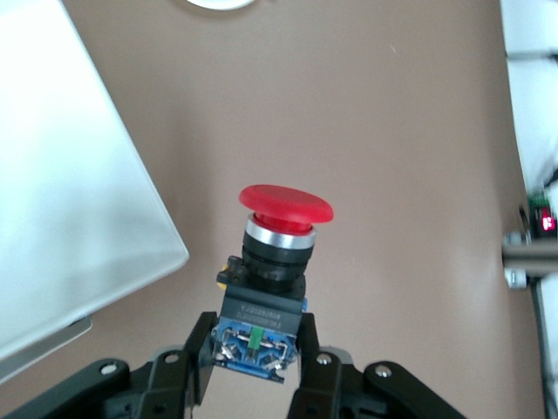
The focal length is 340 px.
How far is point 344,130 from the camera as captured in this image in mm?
482

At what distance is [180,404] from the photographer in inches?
3.51

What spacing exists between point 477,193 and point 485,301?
15.9 cm

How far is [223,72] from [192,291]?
0.30 metres

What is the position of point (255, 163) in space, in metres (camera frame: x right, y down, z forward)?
(-0.035, -0.063, 0.455)

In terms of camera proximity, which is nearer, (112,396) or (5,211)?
(112,396)

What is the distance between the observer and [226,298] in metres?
0.14

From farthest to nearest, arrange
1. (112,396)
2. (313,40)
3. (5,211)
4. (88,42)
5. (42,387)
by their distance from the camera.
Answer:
(313,40), (88,42), (42,387), (5,211), (112,396)

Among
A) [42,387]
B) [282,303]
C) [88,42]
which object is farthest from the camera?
[88,42]

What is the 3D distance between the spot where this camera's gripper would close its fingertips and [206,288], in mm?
276

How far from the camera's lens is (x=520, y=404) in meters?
0.47

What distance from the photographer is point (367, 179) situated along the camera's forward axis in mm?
479

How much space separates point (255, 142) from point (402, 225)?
0.24m

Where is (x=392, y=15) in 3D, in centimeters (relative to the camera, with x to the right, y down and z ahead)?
(17.4, -30.4, 52.1)

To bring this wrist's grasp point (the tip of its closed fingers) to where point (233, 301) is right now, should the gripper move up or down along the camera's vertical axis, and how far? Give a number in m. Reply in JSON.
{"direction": "up", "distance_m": 0.023}

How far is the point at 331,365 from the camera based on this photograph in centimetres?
11.3

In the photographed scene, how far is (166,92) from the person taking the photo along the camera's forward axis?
44.7 centimetres

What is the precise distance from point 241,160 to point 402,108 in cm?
25.5

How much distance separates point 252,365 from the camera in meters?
0.14

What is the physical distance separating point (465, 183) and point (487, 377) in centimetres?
27.8

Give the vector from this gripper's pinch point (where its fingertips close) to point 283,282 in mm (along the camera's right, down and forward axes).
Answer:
(12, -31, -27)

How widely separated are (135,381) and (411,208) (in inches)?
17.50

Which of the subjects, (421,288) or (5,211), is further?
(421,288)

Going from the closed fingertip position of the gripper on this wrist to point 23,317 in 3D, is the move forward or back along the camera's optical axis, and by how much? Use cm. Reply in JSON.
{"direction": "forward", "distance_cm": 7.1}

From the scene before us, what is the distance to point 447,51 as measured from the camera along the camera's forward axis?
528mm

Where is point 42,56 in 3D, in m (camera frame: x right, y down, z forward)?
(-0.207, -0.134, 0.289)

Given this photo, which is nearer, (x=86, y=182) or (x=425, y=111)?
(x=86, y=182)
